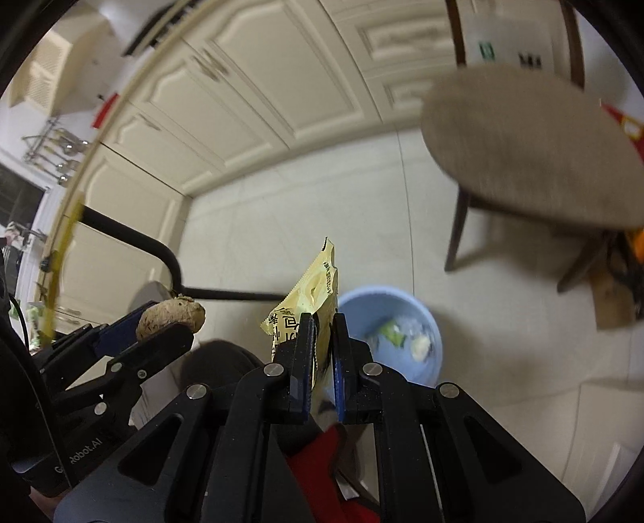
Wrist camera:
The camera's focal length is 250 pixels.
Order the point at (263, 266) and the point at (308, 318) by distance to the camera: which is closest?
The point at (308, 318) is in front.
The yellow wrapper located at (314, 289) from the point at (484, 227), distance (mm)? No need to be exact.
About 741 mm.
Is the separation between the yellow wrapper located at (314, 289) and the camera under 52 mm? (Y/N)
N
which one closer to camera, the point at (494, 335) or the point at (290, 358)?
The closer one is the point at (290, 358).
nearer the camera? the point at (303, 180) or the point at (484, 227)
That's the point at (484, 227).
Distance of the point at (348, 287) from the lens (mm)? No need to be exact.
Depth: 796 mm.
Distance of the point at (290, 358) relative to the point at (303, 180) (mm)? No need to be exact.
Just about 1016 mm.
